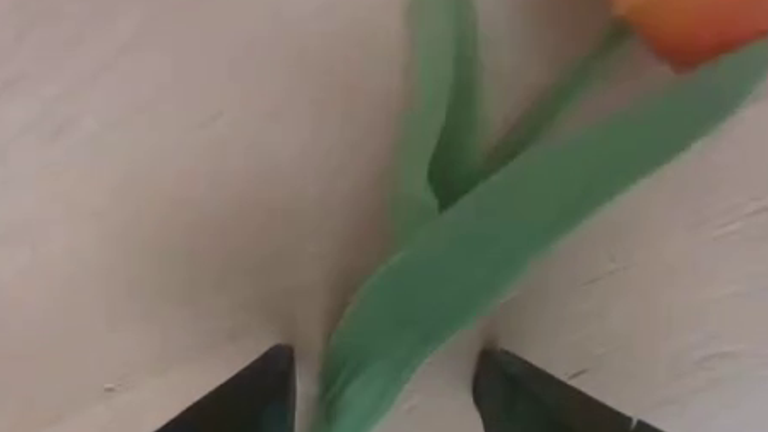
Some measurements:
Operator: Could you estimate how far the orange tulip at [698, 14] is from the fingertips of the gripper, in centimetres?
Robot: 8cm away.
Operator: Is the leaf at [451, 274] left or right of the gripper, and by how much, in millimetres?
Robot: Looks like 11mm to the right.
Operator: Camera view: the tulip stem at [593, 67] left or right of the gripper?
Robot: Looks like right.
